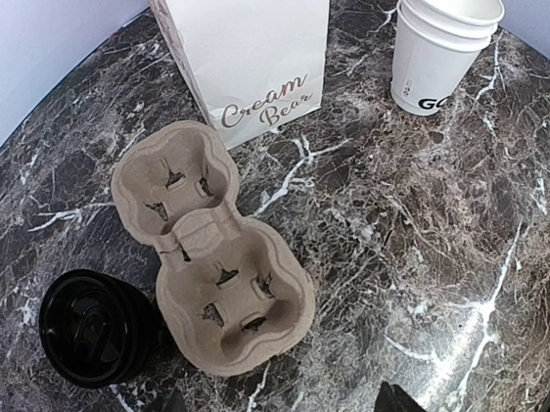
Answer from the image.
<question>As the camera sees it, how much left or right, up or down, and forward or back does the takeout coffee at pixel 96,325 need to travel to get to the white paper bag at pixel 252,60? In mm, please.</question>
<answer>121 millimetres right / 201 millimetres up / 4 millimetres forward</answer>
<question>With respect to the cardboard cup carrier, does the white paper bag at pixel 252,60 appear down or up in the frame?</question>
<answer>Up</answer>
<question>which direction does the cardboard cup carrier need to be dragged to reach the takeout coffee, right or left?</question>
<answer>Left</answer>
